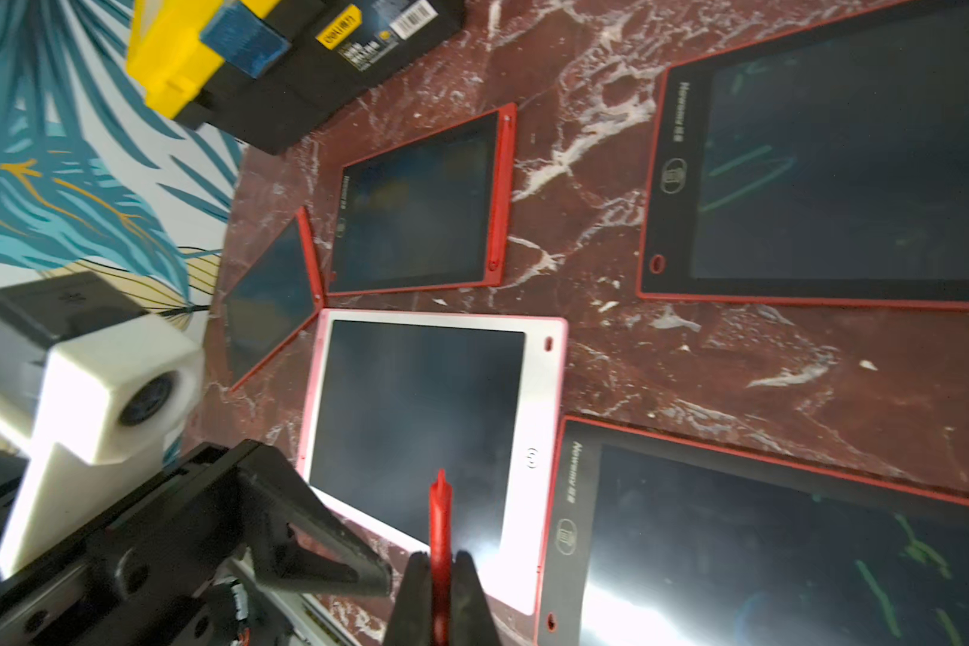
alignment move for the stylus at [439, 506]? 0.0 centimetres left and 2.1 centimetres up
